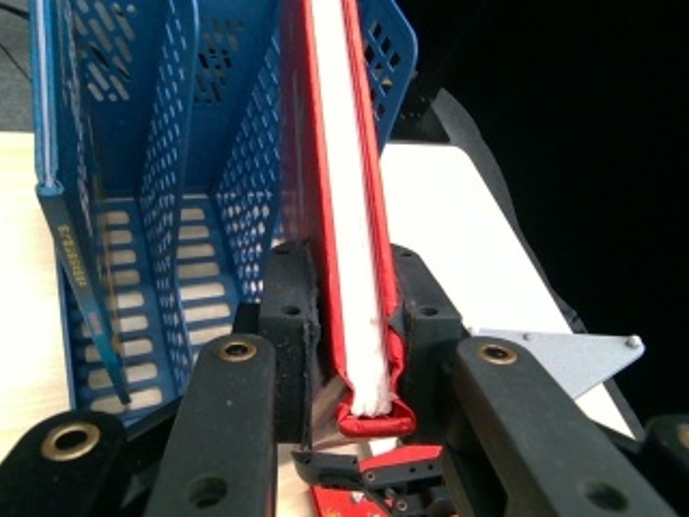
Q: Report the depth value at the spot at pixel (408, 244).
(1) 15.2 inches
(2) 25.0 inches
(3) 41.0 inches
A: 2
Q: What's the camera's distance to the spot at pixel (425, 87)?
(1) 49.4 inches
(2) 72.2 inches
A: 2
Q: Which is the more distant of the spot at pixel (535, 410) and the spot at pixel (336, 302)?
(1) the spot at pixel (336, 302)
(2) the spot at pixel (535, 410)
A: 1
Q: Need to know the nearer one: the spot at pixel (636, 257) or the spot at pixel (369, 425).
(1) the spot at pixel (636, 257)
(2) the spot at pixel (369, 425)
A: 2
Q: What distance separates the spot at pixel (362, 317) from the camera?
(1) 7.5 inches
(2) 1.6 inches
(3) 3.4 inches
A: 3
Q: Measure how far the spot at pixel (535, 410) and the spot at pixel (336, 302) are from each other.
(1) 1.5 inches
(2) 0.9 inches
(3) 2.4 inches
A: 1
